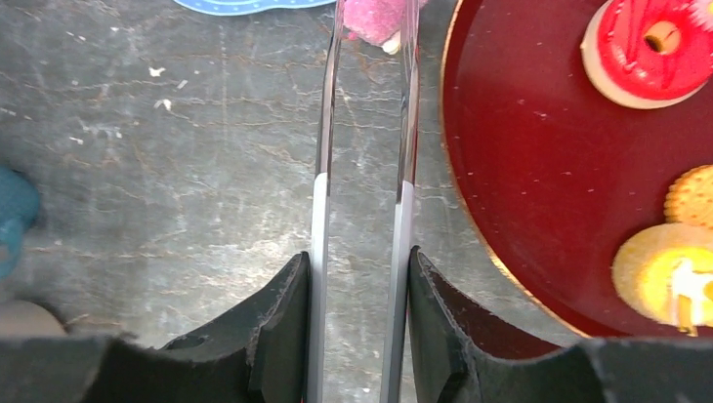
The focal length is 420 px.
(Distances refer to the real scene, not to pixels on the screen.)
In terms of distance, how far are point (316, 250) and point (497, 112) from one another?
0.17 m

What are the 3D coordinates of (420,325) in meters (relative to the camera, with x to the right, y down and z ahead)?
(0.017, 0.032, 0.108)

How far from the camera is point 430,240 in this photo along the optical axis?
264 mm

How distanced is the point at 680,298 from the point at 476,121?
142 millimetres

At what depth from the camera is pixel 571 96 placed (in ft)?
0.83

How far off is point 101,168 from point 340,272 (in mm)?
188

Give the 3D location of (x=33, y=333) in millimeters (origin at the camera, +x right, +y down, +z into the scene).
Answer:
(-214, 87, 279)

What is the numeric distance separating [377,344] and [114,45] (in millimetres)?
279

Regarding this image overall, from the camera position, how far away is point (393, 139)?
0.27 meters

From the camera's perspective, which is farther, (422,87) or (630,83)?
(422,87)

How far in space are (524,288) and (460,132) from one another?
10.0cm

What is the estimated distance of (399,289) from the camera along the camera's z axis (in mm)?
136

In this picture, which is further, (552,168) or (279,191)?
(279,191)

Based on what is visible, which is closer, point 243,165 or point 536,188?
point 536,188

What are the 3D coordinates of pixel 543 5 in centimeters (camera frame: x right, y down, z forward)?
(11.4, -11.9, 25.6)

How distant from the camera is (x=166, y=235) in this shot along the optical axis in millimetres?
293

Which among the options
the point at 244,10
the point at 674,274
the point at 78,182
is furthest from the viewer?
the point at 78,182

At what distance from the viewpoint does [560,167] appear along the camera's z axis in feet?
0.82

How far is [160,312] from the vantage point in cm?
29.0

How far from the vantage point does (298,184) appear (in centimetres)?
28.0

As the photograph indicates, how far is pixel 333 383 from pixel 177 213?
0.513 ft

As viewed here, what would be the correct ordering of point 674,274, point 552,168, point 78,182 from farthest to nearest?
point 78,182
point 552,168
point 674,274

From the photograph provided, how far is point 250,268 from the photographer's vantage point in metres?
0.28
